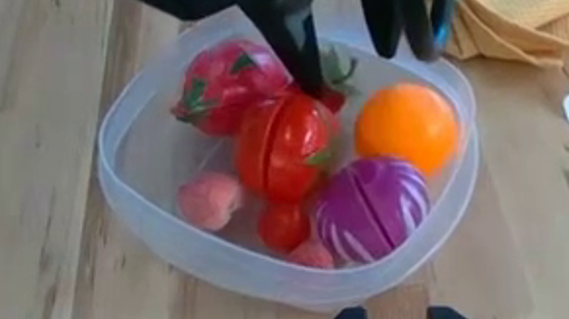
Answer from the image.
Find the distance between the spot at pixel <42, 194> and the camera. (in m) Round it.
It's about 0.35 m away.
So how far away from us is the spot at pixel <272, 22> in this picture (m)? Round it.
The spot at pixel <272, 22> sits about 0.28 m away.
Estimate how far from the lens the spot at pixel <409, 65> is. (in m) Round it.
Roughly 0.36 m from the viewpoint.
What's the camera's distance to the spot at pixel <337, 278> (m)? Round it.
The camera is 0.28 m from the spot at pixel <337, 278>.
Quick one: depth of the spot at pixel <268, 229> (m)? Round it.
Maybe 0.32 m.
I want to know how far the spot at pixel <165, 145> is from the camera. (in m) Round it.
About 0.38 m.
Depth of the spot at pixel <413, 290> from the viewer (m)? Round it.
I'd estimate 0.31 m.
